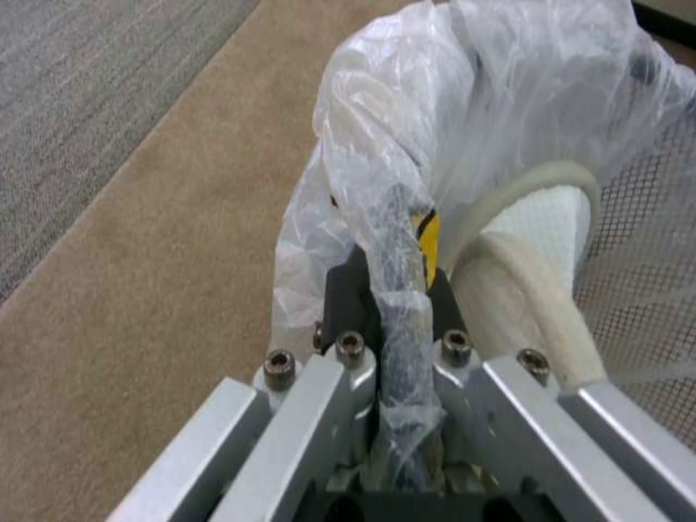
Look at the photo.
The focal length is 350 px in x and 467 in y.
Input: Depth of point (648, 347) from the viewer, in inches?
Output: Roughly 7.7 inches
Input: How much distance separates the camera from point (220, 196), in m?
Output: Roughly 0.502 meters
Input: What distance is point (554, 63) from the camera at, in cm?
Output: Roughly 12.9 centimeters
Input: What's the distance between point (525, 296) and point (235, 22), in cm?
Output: Roughly 77.4 centimeters
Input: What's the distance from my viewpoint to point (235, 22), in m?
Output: Roughly 0.735 meters
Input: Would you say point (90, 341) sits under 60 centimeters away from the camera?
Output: Yes
